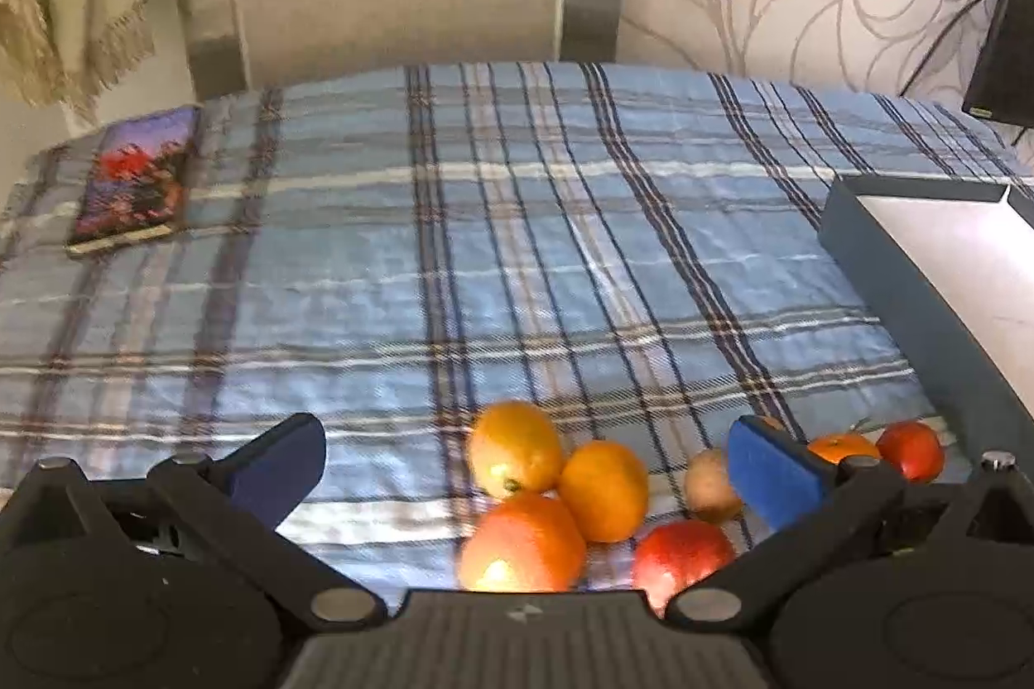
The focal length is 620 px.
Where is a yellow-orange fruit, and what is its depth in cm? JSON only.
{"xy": [516, 447], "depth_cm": 19.0}
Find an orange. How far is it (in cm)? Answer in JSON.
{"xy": [603, 489], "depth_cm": 18.3}
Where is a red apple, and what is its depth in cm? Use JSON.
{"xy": [681, 555], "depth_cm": 16.0}
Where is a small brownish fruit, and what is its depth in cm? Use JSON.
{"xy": [710, 483], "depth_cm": 19.2}
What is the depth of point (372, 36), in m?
0.497
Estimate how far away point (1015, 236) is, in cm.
32.8
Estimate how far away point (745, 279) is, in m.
0.299
